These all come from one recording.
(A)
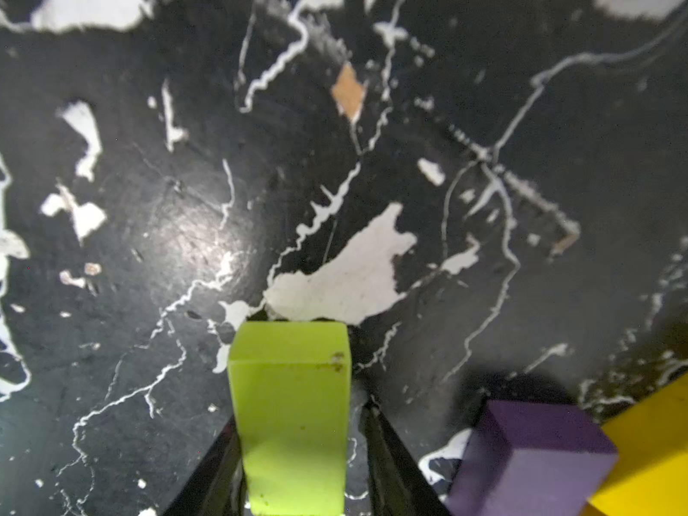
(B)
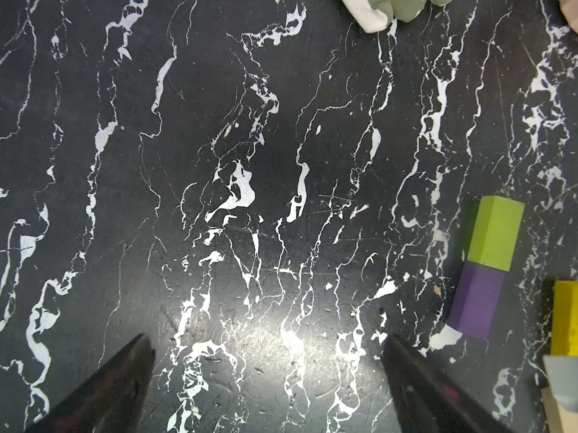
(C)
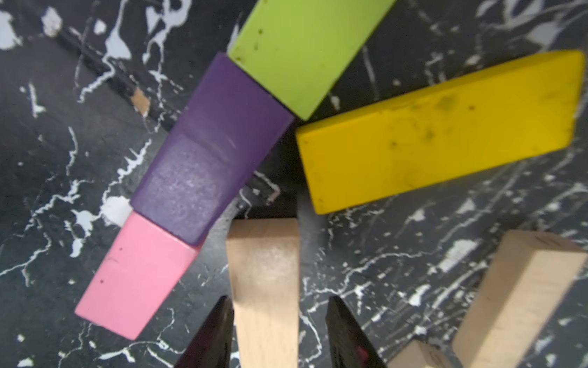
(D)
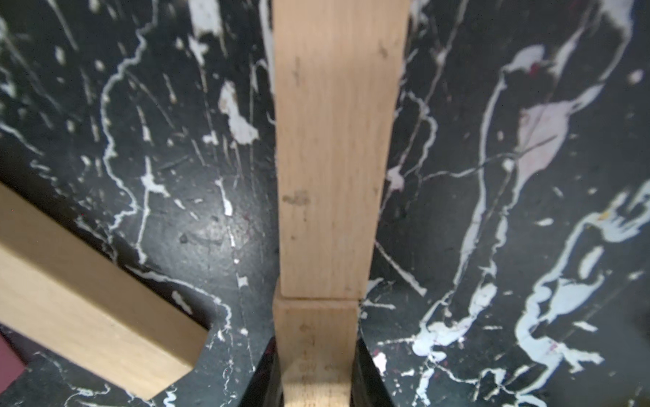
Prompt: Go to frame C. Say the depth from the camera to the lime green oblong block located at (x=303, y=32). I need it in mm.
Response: roughly 65 mm

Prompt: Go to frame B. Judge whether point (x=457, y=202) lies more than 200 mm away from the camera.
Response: yep

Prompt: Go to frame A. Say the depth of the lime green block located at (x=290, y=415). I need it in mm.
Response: roughly 69 mm

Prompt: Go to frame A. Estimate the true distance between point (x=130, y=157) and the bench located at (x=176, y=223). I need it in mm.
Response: roughly 16 mm

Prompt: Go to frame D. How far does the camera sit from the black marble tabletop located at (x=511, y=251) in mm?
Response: roughly 82 mm

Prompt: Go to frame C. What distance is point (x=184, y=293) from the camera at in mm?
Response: roughly 119 mm

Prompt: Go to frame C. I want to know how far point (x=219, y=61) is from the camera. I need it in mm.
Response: roughly 67 mm

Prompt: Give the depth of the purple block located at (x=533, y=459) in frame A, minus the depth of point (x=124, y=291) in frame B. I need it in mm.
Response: -123 mm

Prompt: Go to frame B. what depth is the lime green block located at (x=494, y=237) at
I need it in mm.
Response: roughly 232 mm

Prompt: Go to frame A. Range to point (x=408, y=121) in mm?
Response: roughly 61 mm

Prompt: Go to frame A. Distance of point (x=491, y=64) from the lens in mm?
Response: roughly 59 mm

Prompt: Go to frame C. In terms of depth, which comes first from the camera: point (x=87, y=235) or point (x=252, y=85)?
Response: point (x=252, y=85)

